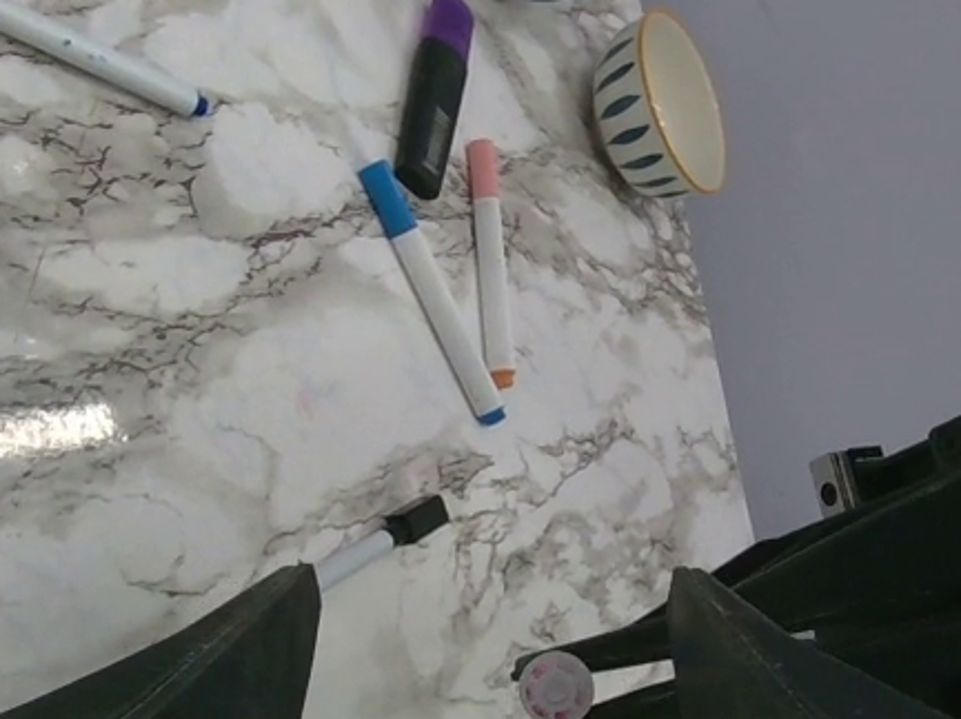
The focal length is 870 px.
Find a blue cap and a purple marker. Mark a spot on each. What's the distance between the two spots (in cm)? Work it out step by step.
Blue cap: pixel (378, 178), depth ~ 35.7 cm
Purple marker: pixel (442, 56), depth ~ 39.3 cm
Offset in the image plane ~ 7.2 cm
Depth offset = 39.3 - 35.7 = 3.6 cm
Distance = sqrt(offset in the image plane**2 + depth offset**2) = sqrt(7.2**2 + 3.6**2) = 8.0 cm
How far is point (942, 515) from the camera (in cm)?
14.9
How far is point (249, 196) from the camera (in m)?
0.311
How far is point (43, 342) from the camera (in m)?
0.243
